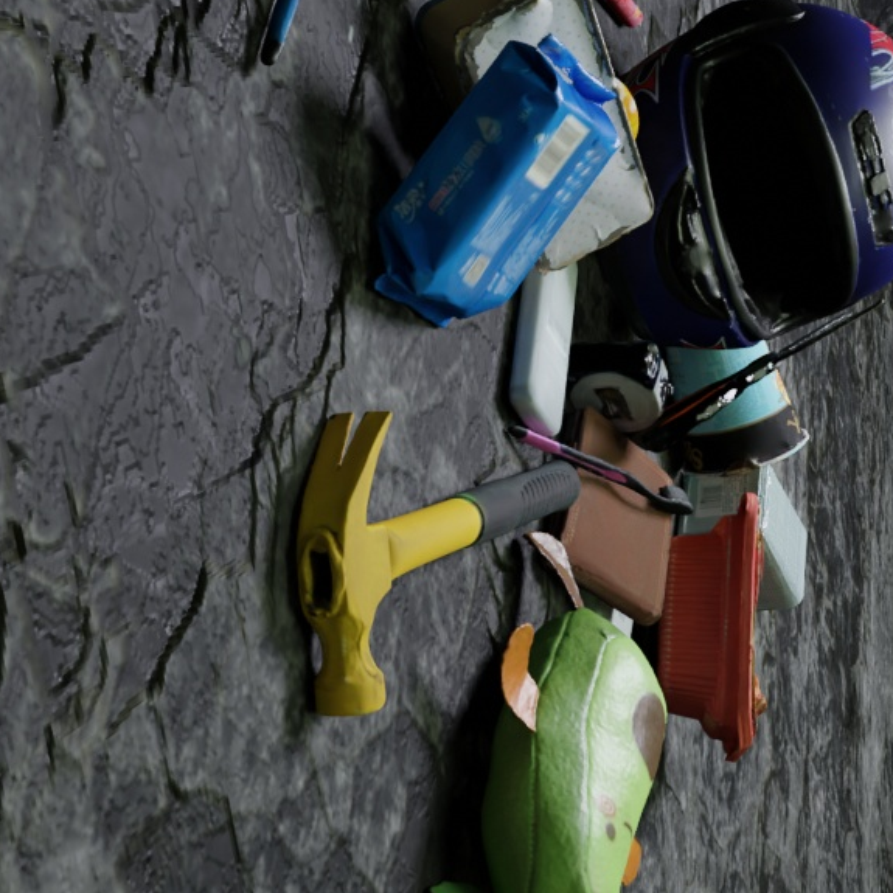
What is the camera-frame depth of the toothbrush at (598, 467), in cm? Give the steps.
Edges: (508, 433), (692, 507)
Actual size across the view ≈ 12.8 cm
Apparent size = √((692 − 508)² + (507 − 433)²) = 198 px
Focal length ≈ 1430 px
Distance from the camera = focal length × actual size / apparent size = 1430 × 12.8 / 198 = 92.4 cm
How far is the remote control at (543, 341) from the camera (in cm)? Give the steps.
Edges: (548, 269), (533, 430)
Actual size across the view ≈ 10.2 cm
Apparent size = √((548 − 533)² + (430 − 269)²) = 162 px
Distance from the camera = focal length × actual size / apparent size = 1430 × 10.2 / 162 = 90.0 cm
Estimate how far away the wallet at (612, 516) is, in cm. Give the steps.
Edges: (583, 412), (652, 624)
Actual size across the view ≈ 14.8 cm
Apparent size = √((652 − 583)² + (624 − 412)²) = 223 px
Distance from the camera = focal length × actual size / apparent size = 1430 × 14.8 / 223 = 94.9 cm
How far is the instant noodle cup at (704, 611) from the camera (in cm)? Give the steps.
Edges: (728, 513), (731, 762)
Actual size across the view ≈ 18.7 cm
Apparent size = √((731 − 728)² + (762 − 513)²) = 249 px
Distance from the camera = focal length × actual size / apparent size = 1430 × 18.7 / 249 = 107.4 cm
